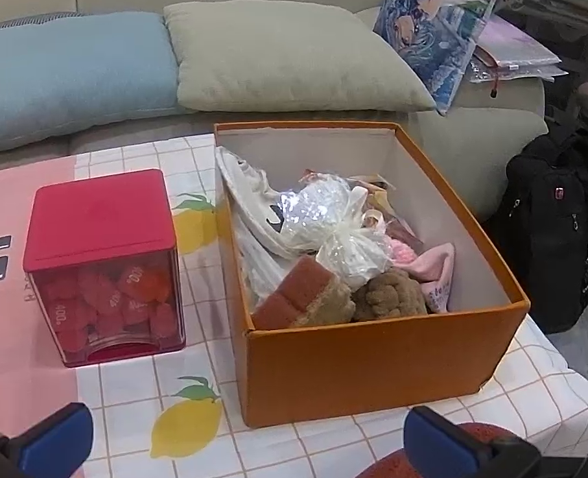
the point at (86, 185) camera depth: 38.8 centimeters
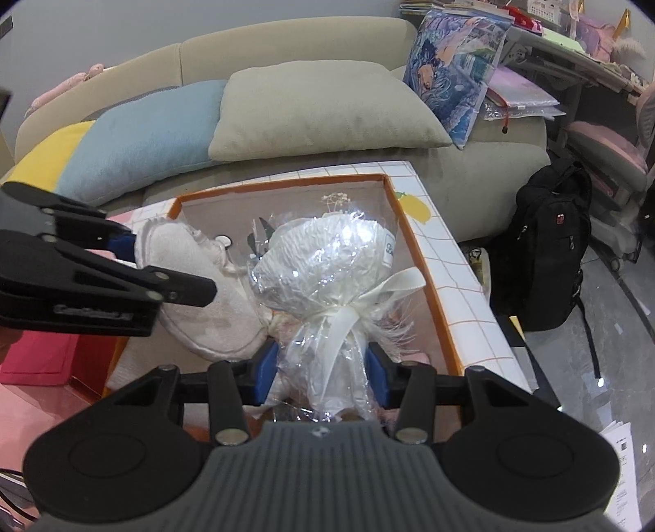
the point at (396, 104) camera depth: 49.3 centimeters
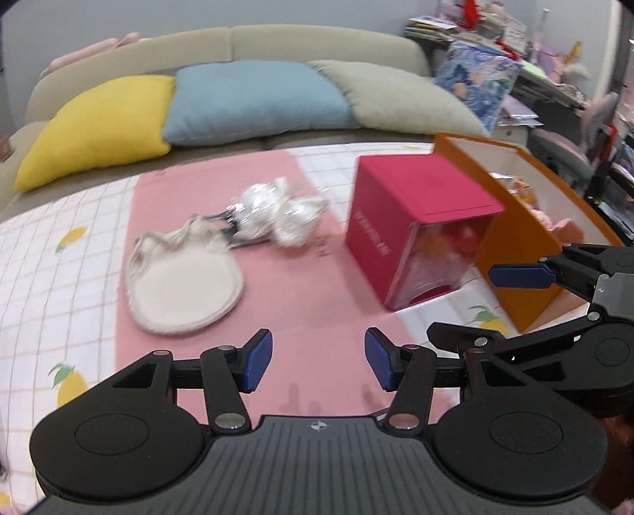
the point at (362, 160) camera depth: 27.4 centimeters
